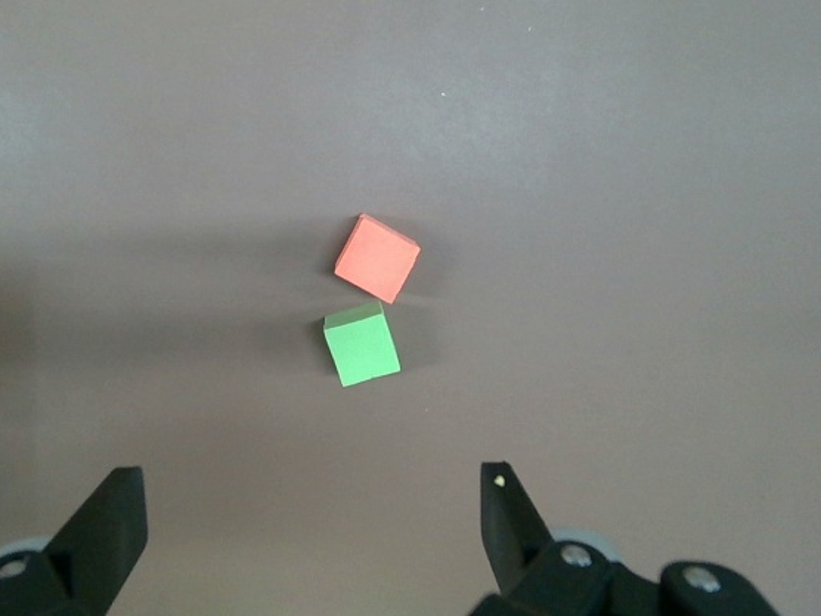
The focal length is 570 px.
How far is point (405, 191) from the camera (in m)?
0.575
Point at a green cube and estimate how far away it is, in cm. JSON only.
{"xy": [359, 341], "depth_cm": 54.2}
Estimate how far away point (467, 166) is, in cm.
57.0
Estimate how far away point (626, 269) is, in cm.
58.4
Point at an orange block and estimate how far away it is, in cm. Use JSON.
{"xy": [375, 260], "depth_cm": 52.9}
